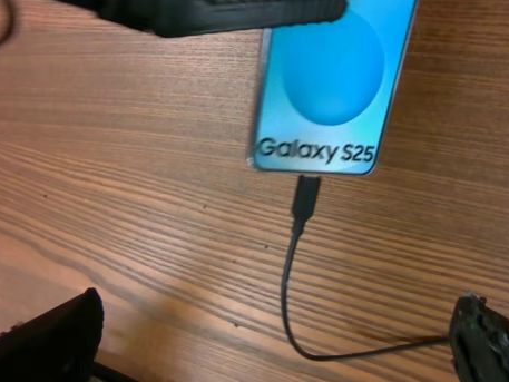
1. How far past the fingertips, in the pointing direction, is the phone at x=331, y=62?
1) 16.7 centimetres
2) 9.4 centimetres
2)
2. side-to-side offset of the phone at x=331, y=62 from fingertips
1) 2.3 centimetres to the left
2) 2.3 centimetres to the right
2)
